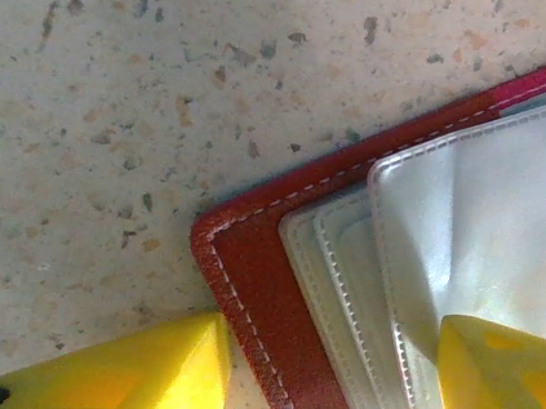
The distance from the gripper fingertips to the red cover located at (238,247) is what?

about 2.6 cm

